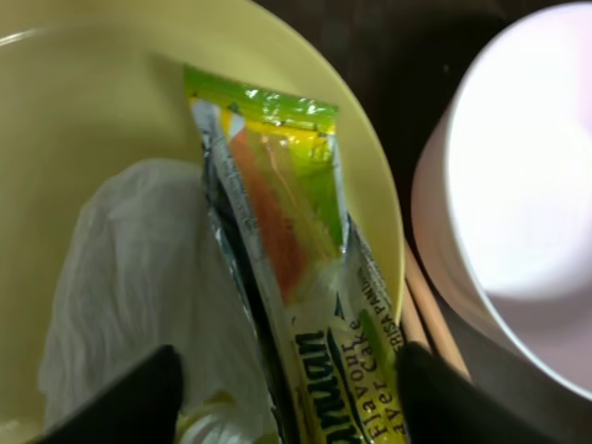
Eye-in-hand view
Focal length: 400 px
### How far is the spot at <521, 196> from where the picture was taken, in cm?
About 16.0 centimeters.

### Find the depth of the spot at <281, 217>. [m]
About 0.110 meters from the camera.

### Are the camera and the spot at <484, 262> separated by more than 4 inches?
Yes

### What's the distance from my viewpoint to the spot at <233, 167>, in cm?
Its depth is about 10.6 centimeters.

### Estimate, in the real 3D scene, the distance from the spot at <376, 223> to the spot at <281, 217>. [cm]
3.6 centimeters

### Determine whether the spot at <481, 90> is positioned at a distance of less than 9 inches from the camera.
Yes

